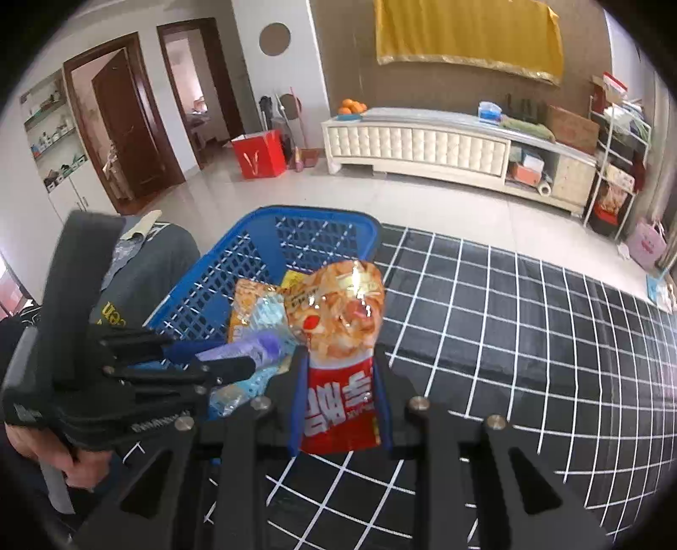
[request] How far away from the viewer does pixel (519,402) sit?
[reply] 21.1 centimetres
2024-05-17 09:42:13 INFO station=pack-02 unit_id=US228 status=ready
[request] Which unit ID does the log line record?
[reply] US228
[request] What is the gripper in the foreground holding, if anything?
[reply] An orange-and-red snack bag
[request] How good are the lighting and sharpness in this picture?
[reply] The room is brightly lit, but the image is a little soft and its corners are dark.
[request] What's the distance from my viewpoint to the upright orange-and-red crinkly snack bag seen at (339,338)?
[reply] 11.0 centimetres
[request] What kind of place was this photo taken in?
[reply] It looks like a living room in a home, with a long low cabinet and open doorways.
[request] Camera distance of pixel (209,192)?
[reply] 182.5 centimetres
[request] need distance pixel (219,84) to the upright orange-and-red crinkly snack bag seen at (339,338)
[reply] 367.2 centimetres
